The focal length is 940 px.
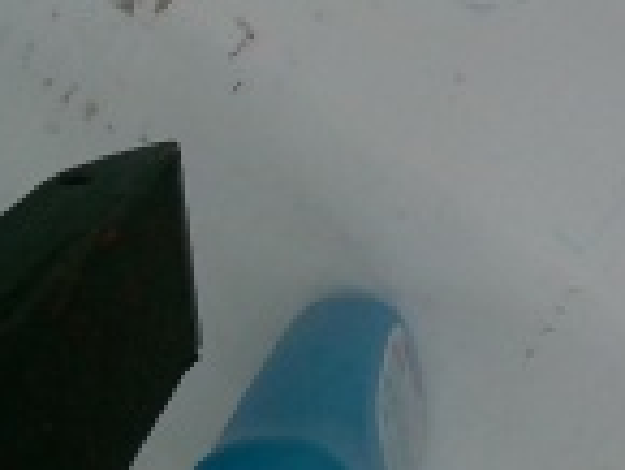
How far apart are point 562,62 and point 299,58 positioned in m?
0.102

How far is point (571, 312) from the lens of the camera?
362mm

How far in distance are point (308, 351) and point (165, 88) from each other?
129 mm

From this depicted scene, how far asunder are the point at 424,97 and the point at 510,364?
0.111 m

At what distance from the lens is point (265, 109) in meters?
0.372

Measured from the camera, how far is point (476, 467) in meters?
0.377

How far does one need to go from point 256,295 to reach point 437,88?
0.107 metres

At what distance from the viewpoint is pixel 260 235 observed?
1.243 ft

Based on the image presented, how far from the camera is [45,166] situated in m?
0.390

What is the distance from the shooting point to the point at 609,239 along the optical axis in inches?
14.01

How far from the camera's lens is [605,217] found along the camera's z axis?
0.355 meters

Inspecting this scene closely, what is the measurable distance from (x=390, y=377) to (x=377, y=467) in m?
0.069

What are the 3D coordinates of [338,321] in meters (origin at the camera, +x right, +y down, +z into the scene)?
(0.011, 0.030, 0.341)

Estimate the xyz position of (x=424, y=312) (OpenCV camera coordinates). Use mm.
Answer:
(45, 30, 372)

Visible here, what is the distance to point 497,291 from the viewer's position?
0.366 m

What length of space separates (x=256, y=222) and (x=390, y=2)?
10.0 centimetres

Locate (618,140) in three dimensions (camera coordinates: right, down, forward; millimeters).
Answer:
(119, -36, 350)

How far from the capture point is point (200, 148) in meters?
0.378
